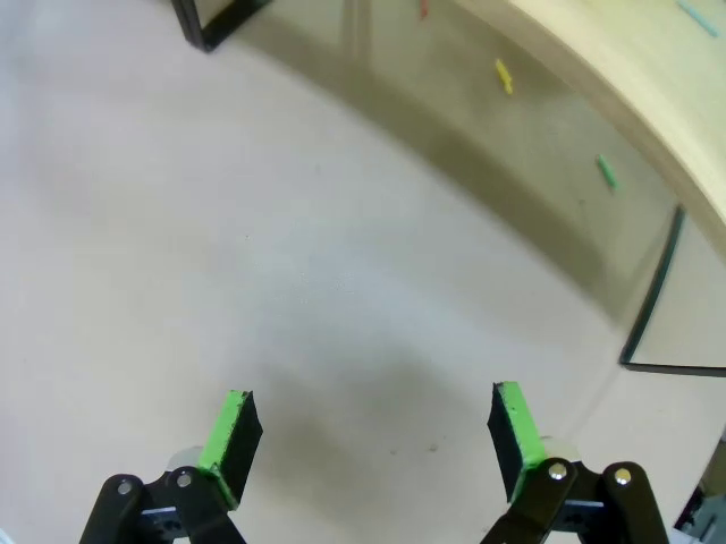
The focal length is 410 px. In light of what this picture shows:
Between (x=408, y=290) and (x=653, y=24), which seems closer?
(x=653, y=24)

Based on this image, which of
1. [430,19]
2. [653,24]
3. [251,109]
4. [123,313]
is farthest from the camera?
[430,19]

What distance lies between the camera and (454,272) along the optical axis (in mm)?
254

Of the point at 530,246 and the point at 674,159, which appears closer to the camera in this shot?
the point at 674,159

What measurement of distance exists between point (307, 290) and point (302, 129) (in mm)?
105

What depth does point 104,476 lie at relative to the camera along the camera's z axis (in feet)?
0.697

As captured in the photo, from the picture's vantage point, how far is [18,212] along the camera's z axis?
0.726 ft

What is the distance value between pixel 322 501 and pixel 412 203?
19.7 centimetres

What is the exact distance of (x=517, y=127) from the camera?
272 millimetres

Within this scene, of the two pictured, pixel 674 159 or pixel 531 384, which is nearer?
pixel 674 159

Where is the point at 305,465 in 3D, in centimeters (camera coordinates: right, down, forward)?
(-3.6, 11.3, 23.1)

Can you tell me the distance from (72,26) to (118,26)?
56 mm

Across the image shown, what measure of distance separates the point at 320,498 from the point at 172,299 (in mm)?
153

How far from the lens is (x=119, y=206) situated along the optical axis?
23.2cm

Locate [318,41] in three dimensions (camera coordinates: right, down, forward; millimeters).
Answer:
(-33, -173, 260)

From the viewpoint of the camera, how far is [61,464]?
208 millimetres

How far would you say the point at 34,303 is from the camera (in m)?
0.218

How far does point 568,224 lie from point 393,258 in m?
0.134

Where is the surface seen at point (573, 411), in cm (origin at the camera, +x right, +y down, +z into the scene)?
(14.9, 9.4, 25.5)

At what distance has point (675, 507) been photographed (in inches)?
10.20

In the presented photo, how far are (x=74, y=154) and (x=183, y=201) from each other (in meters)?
0.101

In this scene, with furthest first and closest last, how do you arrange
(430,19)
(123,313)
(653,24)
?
1. (430,19)
2. (123,313)
3. (653,24)

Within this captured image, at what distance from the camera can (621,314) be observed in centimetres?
26.8
